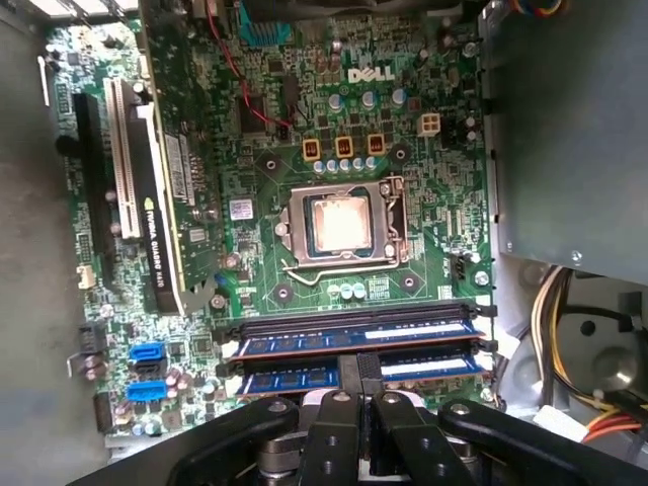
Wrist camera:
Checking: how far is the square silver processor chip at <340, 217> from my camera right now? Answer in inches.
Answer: about 9.0 inches
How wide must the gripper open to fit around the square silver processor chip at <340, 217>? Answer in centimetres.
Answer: about 3.1 centimetres
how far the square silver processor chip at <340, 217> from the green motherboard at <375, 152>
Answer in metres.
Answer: about 0.041 metres
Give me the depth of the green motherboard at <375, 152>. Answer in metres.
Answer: about 0.226 metres
